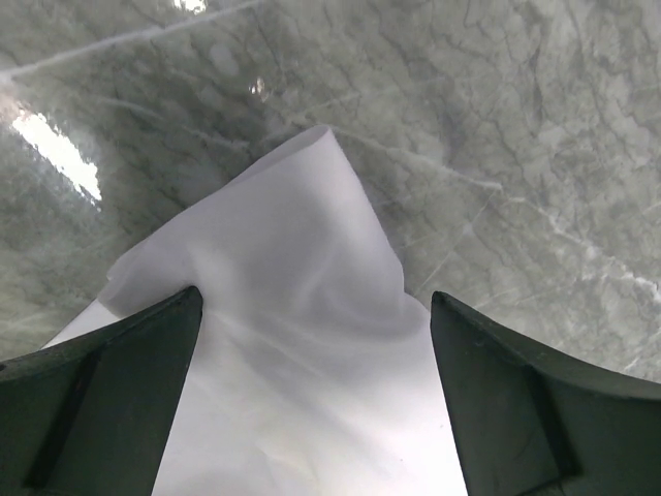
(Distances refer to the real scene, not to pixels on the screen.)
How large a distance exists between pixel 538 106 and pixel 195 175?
133mm

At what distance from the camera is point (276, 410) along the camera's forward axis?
7.10 inches

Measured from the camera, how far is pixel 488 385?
0.308ft

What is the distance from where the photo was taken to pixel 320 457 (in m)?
0.197

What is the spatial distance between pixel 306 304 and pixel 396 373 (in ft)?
0.189

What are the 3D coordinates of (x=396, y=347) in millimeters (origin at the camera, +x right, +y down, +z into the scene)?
(29, 42, 175)

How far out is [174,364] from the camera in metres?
0.126

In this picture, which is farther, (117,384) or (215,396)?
(215,396)

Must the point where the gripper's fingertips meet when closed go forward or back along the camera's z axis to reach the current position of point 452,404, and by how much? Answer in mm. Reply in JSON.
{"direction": "back", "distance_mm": 28}

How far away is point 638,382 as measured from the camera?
69 millimetres

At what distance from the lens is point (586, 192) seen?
18.3cm

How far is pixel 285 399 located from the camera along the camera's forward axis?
17.7 cm

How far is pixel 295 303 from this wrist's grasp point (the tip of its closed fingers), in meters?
0.009

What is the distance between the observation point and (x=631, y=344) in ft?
0.794

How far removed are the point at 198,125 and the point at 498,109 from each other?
110 millimetres

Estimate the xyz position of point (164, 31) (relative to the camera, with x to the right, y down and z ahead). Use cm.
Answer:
(-4.8, -6.4, 11.6)

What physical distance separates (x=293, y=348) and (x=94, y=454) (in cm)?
8.8

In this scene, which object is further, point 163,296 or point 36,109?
point 163,296

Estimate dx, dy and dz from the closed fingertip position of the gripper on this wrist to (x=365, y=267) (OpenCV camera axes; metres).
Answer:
(0.020, -0.011, 0.008)

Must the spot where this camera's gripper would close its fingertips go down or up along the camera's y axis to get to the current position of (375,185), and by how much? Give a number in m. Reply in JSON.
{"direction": "up", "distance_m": 0.042}

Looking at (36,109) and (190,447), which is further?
(190,447)

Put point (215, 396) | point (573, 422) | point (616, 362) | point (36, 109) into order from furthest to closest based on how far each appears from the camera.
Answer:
point (616, 362) > point (215, 396) > point (36, 109) > point (573, 422)

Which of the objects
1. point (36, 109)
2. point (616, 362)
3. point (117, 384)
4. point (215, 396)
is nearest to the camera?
point (117, 384)

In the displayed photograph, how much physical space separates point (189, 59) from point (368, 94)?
0.192 ft

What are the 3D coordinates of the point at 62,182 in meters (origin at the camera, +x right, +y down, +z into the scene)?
(-0.084, -0.021, 0.125)

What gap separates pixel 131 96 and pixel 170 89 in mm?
12

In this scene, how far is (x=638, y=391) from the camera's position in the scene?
0.199 feet
